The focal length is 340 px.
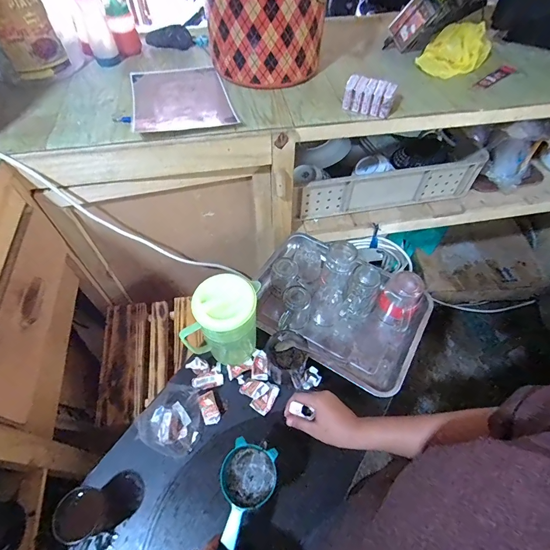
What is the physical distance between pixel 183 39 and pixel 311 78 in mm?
376

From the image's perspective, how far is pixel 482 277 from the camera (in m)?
1.453

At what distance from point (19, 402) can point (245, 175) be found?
63.1 centimetres

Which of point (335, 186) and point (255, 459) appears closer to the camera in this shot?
point (255, 459)

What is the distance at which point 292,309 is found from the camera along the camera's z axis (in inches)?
28.27

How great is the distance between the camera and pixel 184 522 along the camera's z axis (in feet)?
1.857

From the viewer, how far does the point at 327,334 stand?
29.79 inches

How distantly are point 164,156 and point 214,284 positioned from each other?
1.034 feet

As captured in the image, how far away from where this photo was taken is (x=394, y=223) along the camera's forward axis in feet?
3.316

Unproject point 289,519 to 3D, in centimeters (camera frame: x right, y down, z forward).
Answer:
(2.5, 41.9, 57.5)

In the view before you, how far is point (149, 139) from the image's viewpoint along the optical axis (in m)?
0.680

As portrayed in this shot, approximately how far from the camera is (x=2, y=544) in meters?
0.514

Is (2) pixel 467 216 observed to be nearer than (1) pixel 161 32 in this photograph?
No

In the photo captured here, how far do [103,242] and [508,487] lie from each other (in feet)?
3.026

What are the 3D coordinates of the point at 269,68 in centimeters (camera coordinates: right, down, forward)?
(-1.2, -46.3, 75.2)

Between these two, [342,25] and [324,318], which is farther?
[342,25]

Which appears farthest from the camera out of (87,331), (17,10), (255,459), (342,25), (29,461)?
(87,331)

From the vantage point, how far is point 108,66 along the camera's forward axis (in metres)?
0.881

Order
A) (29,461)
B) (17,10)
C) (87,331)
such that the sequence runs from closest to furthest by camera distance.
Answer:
(29,461)
(17,10)
(87,331)

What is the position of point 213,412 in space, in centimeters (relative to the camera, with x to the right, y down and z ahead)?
(-11.8, 26.4, 64.1)

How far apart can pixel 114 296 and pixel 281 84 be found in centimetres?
75.7

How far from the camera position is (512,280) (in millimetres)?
1429

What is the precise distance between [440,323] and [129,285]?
1.303m
